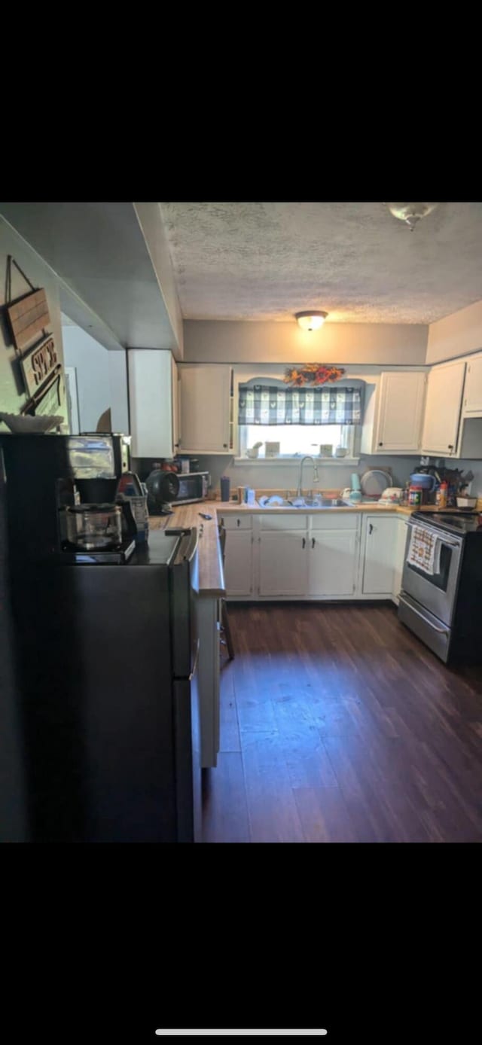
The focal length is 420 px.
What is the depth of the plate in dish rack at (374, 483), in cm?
415.6
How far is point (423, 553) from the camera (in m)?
3.105
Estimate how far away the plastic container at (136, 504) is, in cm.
146.2
